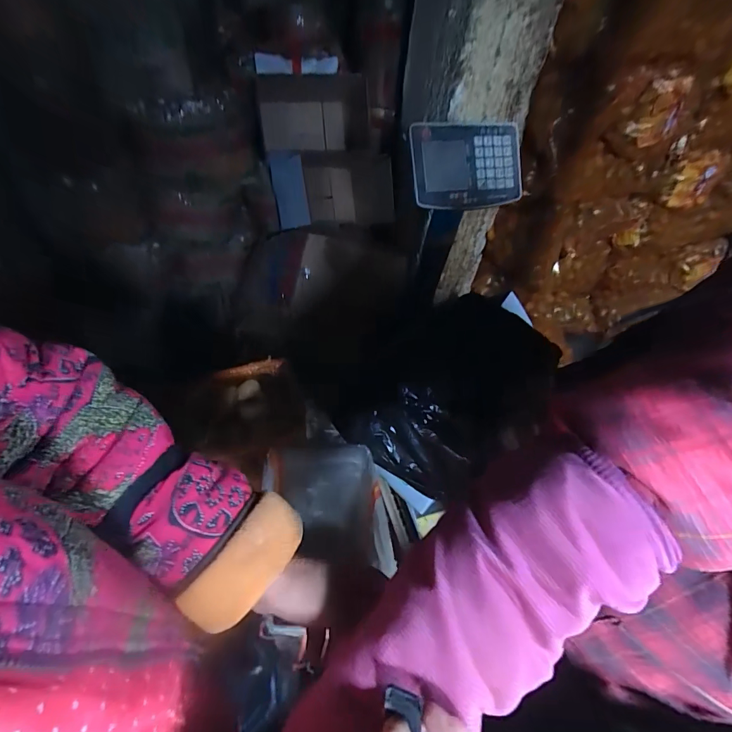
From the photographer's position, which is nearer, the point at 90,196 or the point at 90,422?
the point at 90,422

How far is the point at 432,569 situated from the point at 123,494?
223 mm

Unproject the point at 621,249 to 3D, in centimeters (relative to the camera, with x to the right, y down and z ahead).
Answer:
(114.3, -52.0, 178.4)

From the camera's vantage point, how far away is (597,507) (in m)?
0.221

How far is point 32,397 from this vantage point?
0.253 meters

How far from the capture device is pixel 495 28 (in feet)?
3.712

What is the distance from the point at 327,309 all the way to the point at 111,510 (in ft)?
4.076

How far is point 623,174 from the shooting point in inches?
60.54

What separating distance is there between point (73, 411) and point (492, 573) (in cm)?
29.2

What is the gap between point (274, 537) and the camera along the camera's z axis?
0.978ft

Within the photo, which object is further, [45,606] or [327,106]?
[327,106]

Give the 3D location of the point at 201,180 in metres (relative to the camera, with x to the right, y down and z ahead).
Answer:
(-0.631, -0.709, 1.526)

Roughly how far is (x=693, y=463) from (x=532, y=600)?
0.371 feet

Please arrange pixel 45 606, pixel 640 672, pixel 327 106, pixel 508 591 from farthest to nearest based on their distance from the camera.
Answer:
pixel 327 106 > pixel 640 672 > pixel 508 591 > pixel 45 606

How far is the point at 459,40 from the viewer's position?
3.699ft

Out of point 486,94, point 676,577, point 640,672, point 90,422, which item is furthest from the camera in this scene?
point 486,94

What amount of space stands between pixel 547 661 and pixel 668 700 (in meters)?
0.328

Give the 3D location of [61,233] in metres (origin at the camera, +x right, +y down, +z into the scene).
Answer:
(-1.186, -0.514, 1.551)

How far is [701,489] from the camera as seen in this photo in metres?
0.207

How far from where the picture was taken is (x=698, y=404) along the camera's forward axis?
21.5 centimetres

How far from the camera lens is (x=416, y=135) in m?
0.706

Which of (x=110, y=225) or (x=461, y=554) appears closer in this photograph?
(x=461, y=554)

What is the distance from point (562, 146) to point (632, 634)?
1.377 meters
